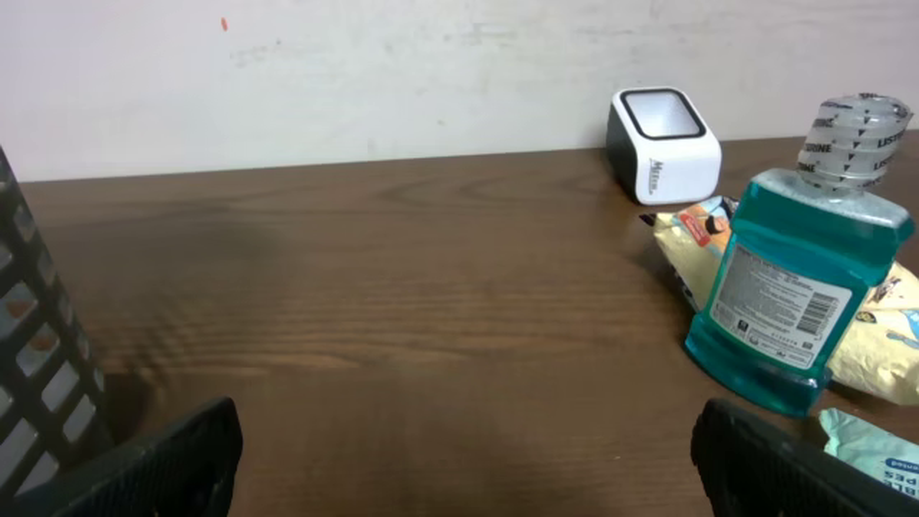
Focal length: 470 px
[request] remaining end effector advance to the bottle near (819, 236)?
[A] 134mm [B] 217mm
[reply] A
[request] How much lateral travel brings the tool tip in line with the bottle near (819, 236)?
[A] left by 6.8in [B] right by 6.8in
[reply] B
